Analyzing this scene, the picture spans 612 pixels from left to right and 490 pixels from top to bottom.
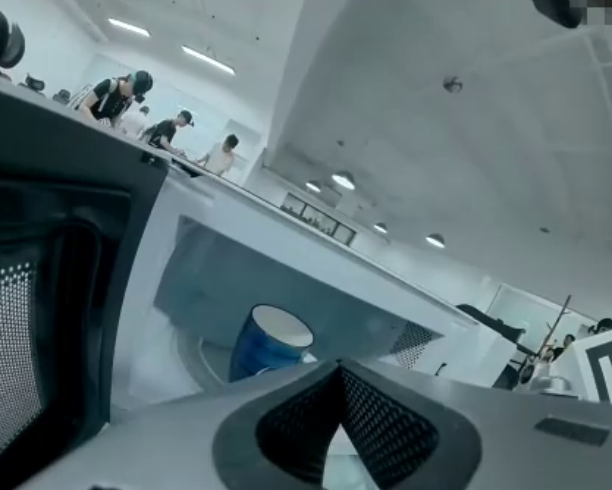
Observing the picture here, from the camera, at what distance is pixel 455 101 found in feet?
6.89

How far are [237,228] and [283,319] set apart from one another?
13.9 centimetres

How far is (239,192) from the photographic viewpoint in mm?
146

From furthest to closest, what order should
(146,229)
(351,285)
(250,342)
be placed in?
(250,342)
(351,285)
(146,229)

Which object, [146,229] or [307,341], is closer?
[146,229]

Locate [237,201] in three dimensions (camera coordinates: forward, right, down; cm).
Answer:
(14.8, -4.7, -2.9)

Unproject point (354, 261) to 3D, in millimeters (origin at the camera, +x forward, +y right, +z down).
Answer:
(171, 38, 13)

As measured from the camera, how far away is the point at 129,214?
10.9cm

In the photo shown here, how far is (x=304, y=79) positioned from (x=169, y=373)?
233.2 centimetres

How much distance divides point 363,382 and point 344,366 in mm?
15

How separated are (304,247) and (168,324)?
0.755ft

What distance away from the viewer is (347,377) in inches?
3.51

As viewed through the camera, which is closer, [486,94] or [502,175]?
[486,94]

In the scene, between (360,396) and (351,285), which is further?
(351,285)

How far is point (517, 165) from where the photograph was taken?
2259 millimetres

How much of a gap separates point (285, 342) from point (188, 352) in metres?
0.14

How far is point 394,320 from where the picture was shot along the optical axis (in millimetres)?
296

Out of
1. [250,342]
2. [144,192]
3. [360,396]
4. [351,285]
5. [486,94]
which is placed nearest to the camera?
[360,396]

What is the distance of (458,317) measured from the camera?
0.683 ft

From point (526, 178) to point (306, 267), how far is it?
401.5 cm

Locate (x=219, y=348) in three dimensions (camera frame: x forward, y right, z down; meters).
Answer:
(0.283, -0.122, 0.141)

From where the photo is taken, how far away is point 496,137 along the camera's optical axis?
7.019 ft

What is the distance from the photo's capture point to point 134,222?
115 millimetres
